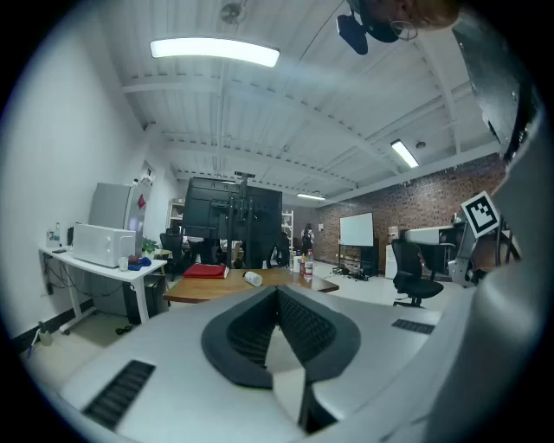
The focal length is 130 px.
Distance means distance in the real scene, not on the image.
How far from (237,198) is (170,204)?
10.027ft

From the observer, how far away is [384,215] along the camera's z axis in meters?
3.324

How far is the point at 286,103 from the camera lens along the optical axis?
1.488m

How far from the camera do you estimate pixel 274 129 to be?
2190 mm

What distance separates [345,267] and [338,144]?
3427mm

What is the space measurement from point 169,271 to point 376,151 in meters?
5.637

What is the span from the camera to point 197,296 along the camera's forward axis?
1.891ft

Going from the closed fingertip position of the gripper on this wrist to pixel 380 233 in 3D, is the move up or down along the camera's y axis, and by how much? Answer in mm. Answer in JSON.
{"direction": "down", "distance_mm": 346}

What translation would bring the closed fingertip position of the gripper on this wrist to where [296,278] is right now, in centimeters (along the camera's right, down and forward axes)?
(15.4, 40.3, 86.4)

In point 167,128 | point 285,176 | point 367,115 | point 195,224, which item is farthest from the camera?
point 285,176

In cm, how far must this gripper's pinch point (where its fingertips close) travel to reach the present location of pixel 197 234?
153.3

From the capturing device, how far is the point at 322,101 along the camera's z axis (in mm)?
1510

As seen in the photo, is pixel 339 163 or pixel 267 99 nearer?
pixel 267 99

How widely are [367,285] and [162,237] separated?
4697 millimetres

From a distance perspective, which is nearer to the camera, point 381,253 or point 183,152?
point 183,152

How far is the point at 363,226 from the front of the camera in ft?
11.151

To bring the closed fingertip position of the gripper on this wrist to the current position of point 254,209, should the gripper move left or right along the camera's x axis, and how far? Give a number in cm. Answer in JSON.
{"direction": "left", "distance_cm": 26.9}

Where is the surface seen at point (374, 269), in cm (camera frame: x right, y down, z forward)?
(282.4, 141.8, 311.7)

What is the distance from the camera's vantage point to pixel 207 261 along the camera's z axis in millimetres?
2325

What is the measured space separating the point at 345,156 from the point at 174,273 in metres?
5.083

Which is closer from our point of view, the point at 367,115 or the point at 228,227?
the point at 228,227

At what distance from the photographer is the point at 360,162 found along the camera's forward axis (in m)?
3.023

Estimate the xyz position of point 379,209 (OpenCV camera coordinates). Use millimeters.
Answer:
(3261, -326, 3497)

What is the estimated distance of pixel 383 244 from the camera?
3.251m

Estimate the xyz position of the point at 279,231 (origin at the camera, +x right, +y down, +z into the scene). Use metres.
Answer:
(0.046, 0.152, 1.749)

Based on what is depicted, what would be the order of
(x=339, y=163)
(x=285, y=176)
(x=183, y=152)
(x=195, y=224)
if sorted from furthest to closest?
(x=285, y=176) > (x=339, y=163) > (x=183, y=152) > (x=195, y=224)

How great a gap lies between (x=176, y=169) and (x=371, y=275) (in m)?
6.627
